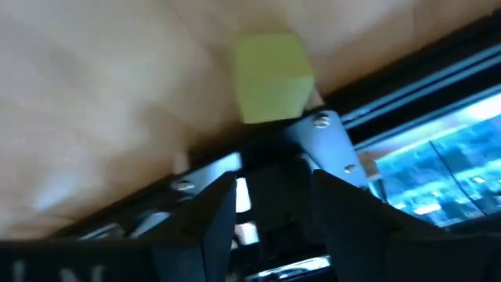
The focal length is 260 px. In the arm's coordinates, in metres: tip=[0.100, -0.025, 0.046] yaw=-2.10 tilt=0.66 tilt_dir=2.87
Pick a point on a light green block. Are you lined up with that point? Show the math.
Light green block: at (274, 75)
Where the gripper would land if lowered straight down: (255, 118)
Error right in the image ~ 0.007 m
Error up in the image ~ 0.027 m
Image right, in the arm's axes = (cos(yaw), sin(yaw)) = (cos(-2.10), sin(-2.10)) = (-0.505, -0.863)
Image up, in the arm's axes = (-sin(yaw), cos(yaw)) = (0.863, -0.505)
Move = error right * image right + error up * image up = 0.007 * (-0.505, -0.863) + 0.027 * (0.863, -0.505) = (0.020, -0.020) m
Goal = tip + move = (0.100, -0.025) + (0.020, -0.020) = (0.120, -0.045) m
Length of the move = sqrt(0.020**2 + (-0.020)**2) = 0.028 m
Lined up (within 0.02 m)? 0.028 >= 0.02, so no
